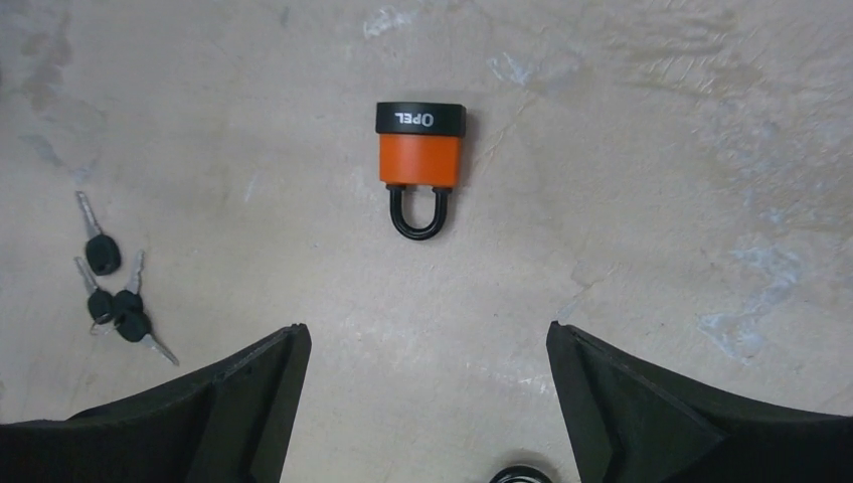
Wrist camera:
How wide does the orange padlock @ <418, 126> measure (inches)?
Around 1.6 in across.

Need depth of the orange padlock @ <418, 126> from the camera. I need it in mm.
Approximately 219 mm.

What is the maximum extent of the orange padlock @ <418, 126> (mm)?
I make the orange padlock @ <418, 126> about 72 mm.

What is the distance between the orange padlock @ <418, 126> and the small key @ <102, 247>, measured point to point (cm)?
Best guess: 25.2 cm.

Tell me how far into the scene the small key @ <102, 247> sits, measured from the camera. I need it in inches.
About 12.1 in.

